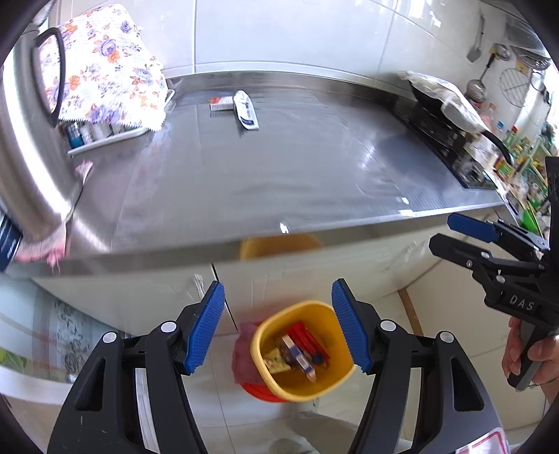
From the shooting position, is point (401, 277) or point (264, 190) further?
point (401, 277)

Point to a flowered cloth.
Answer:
[104, 70]

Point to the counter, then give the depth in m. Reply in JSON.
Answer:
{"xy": [262, 174], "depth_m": 0.272}

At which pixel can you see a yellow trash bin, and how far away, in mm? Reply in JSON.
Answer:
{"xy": [335, 380], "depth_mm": 373}

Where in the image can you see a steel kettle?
(31, 157)

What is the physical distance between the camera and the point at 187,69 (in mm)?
427

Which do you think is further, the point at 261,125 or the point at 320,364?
the point at 320,364

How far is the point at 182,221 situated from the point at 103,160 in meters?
0.24

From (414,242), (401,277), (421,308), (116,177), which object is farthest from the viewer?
(421,308)

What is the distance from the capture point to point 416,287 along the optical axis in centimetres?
88.6

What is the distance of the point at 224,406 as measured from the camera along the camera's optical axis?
631mm

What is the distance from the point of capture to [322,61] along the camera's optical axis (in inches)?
19.18

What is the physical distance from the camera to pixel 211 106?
37.3 centimetres

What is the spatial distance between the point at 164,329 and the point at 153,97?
0.44 metres

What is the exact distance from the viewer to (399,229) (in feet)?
0.92

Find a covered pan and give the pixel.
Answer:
(447,115)

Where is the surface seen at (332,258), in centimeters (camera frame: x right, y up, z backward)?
(9.1, -4.9, -34.6)

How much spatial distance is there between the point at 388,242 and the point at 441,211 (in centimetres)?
11.3

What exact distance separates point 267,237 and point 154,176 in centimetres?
18.0

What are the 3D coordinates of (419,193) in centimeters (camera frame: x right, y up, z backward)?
(23.6, 6.0, -29.9)

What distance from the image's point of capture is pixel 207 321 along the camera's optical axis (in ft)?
0.29

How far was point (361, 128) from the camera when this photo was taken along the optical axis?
16.32 inches
